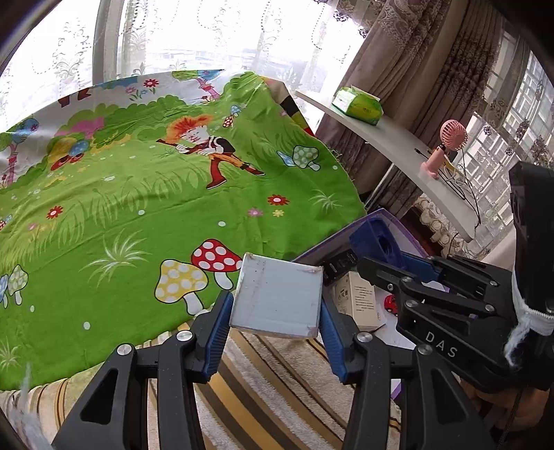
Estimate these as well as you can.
gripper opening for the flat grey-white box = 4.4 cm.
the flat grey-white box vs the striped blanket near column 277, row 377 nearer camera = The flat grey-white box.
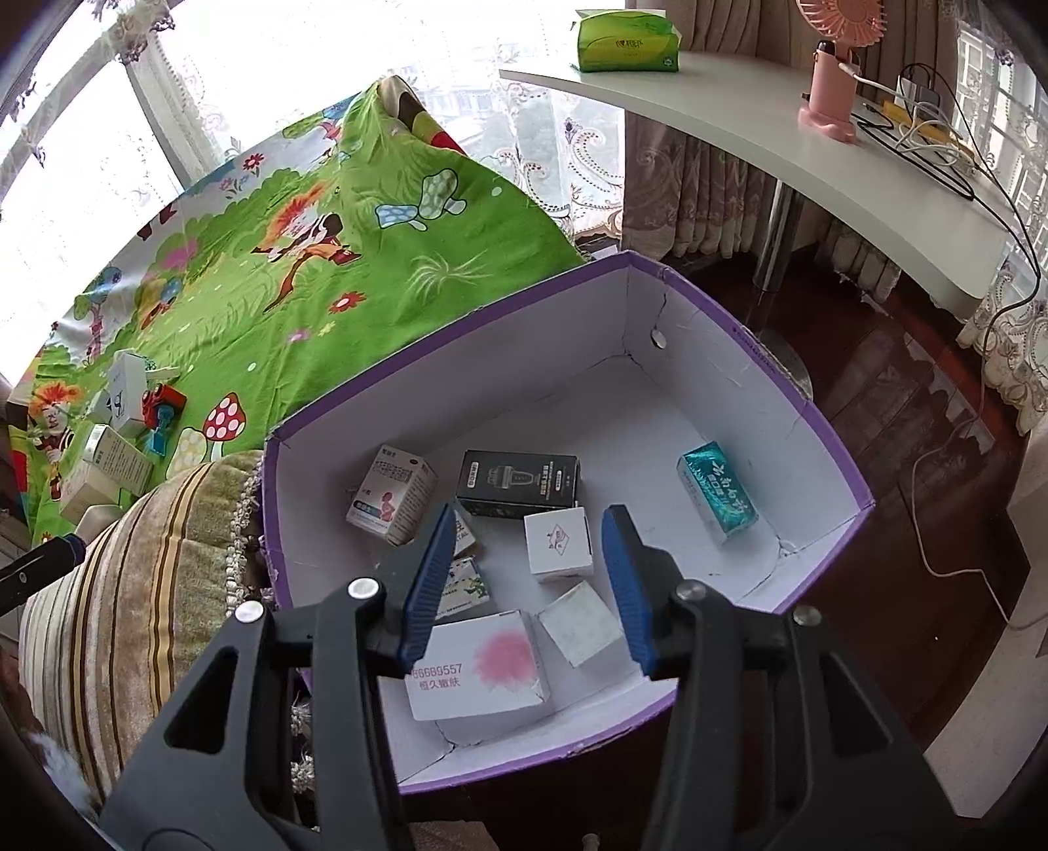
the purple box near column 773, row 367 vs the small white box near column 557, row 541 nearer camera = The purple box.
